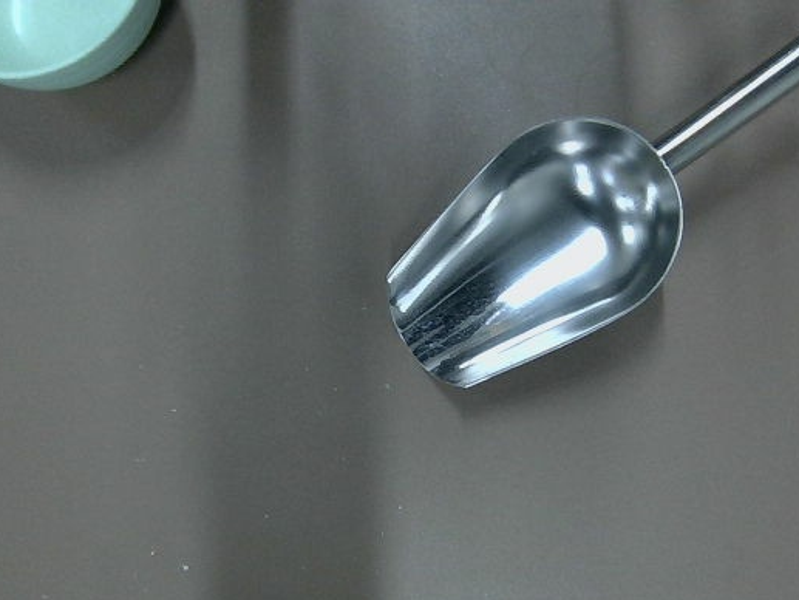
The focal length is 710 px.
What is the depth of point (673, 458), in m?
0.358
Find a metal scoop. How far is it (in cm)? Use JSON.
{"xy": [560, 238], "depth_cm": 34.0}
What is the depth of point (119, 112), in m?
0.391
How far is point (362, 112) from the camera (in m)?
0.380
